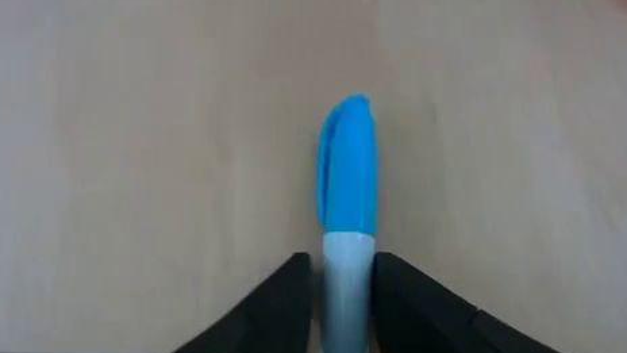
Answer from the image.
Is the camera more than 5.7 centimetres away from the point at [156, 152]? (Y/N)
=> Y
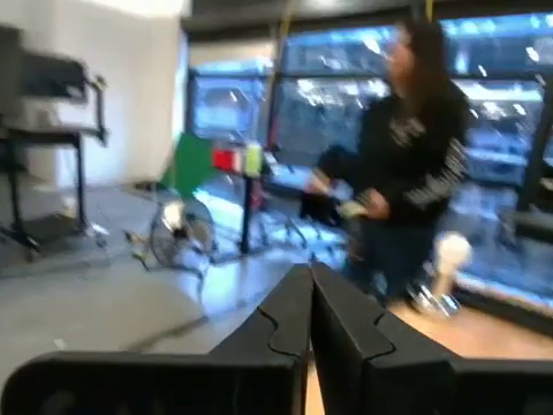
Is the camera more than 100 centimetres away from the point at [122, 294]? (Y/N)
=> Y
